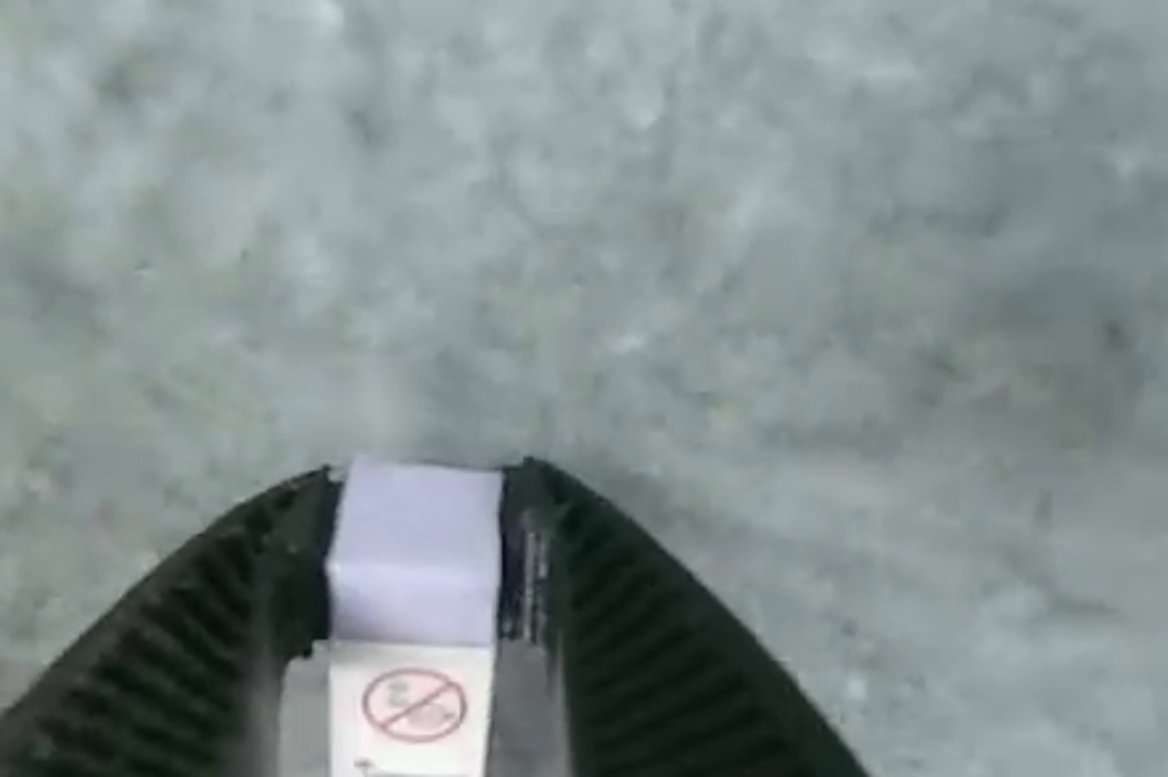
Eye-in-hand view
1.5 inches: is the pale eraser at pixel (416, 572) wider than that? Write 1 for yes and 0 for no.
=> 0
